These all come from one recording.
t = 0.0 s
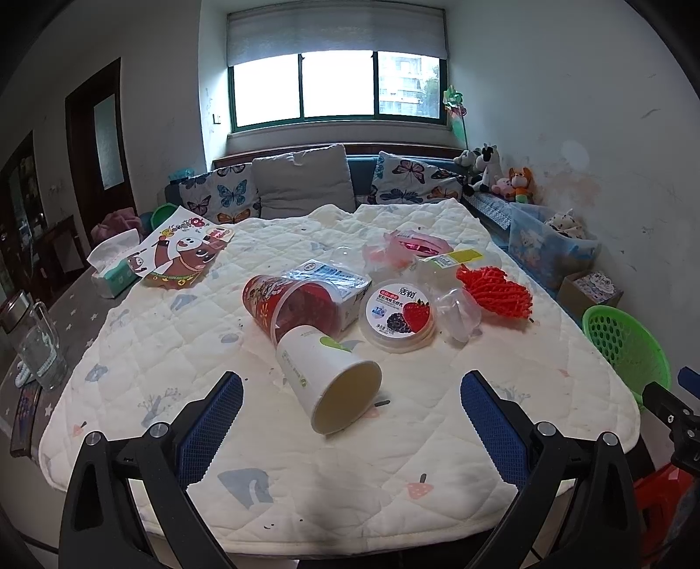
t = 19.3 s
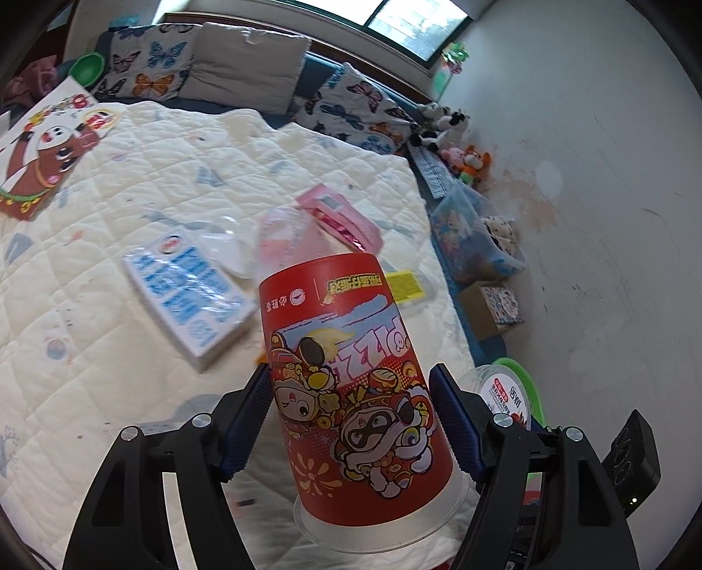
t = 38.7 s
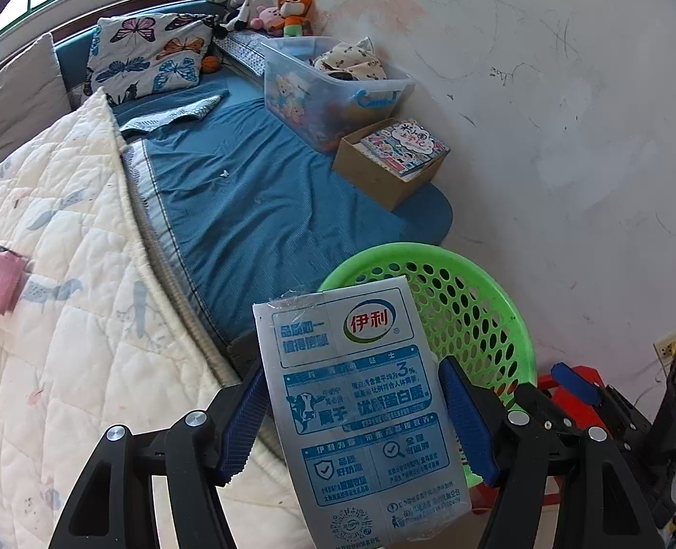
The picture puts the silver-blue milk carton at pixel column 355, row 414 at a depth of 9.7 cm.
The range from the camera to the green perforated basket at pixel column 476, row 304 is 35.3 cm.
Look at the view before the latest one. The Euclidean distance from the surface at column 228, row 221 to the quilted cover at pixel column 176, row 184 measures 9.4 cm.
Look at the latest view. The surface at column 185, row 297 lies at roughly 22.1 cm from the camera.
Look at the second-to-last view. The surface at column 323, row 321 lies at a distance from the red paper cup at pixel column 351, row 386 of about 2.5 cm.
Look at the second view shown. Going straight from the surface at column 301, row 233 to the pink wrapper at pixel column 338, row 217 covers 10.5 cm.
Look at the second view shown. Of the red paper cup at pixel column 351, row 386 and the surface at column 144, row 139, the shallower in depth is the red paper cup at pixel column 351, row 386.
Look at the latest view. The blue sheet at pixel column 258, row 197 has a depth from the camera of 68.0 cm.
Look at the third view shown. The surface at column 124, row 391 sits 15.7 cm from the camera.
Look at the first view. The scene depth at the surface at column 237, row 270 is 47.0 cm.
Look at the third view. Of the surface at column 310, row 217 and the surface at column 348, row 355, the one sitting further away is the surface at column 310, row 217.
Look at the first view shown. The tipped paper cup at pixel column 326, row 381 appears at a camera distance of 18.7 cm.
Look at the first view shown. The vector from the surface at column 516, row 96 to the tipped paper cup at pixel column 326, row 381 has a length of 191.0 cm.
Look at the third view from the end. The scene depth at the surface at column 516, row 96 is 107.5 cm.
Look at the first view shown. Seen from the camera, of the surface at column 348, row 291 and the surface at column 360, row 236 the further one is the surface at column 360, row 236.
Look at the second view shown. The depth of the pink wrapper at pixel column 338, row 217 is 33.3 cm.
